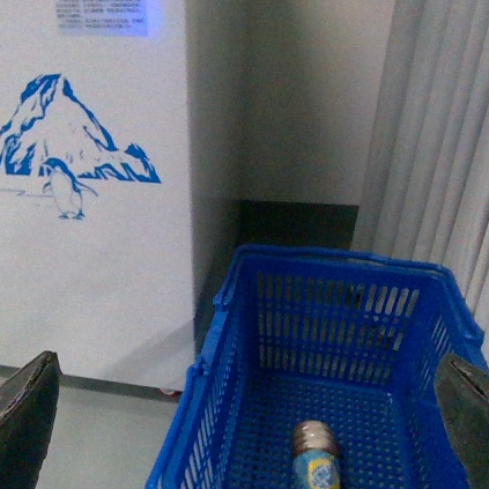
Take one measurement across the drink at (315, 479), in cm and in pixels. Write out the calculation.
Real size ≈ 5.6 cm
Opposite edges: (295, 483), (338, 476)
Size in the image = √((338 - 295)² + (483 - 476)²) = 44 px
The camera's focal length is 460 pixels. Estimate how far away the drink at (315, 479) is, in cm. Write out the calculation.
Distance from the camera = focal length × real size / size in the image = 460 × 5.6 / 44 = 58.5 cm
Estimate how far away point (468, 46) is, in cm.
62.9
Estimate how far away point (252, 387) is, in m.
0.757
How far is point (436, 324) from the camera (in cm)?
57.9
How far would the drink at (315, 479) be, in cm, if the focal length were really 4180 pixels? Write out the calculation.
Distance from the camera = focal length × real size / size in the image = 4180 × 5.6 / 44 = 532.0 cm
